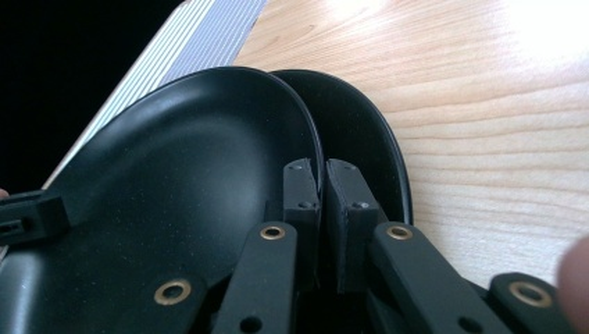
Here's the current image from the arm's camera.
If I'm looking through this camera, how far away is the point at [193, 113]?
8.0 inches.
distance camera the point at [15, 256]
7.4 inches.
Distance, the point at [556, 102] to the point at [307, 132]?
4.2 inches.
the point at [57, 227] further than 6 inches from cam
Yes.
